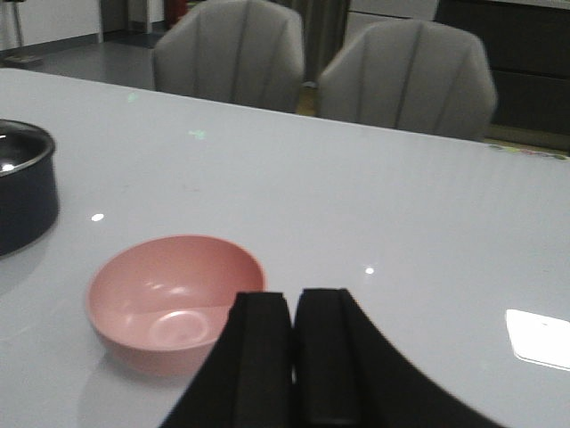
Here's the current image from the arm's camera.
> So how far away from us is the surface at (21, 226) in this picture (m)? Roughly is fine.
0.44 meters.
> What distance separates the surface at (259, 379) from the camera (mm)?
81 millimeters.
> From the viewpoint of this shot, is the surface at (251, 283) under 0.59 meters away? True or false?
True.
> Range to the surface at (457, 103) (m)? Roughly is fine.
1.20 meters.
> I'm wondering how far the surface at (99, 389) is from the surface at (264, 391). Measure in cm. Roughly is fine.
29 centimeters.
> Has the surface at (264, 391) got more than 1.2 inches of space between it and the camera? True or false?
True.
